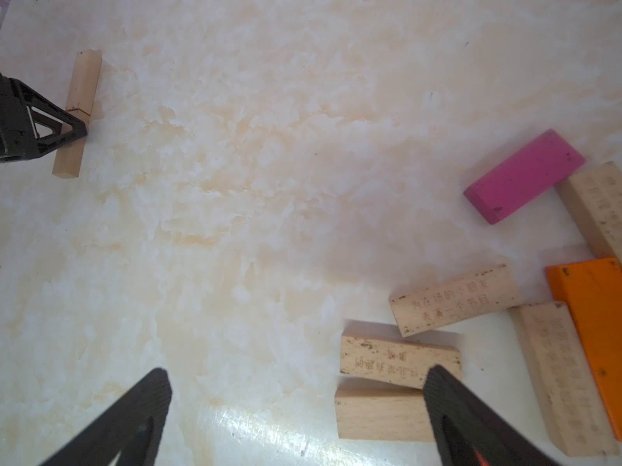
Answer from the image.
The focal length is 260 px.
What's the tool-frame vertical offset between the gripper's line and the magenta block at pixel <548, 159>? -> Up by 5.3 cm.
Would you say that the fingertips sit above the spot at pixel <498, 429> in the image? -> Yes.
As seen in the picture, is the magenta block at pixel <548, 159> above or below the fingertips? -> Above.
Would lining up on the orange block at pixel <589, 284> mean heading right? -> Yes.
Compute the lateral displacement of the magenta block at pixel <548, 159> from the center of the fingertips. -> Right by 16.4 cm.
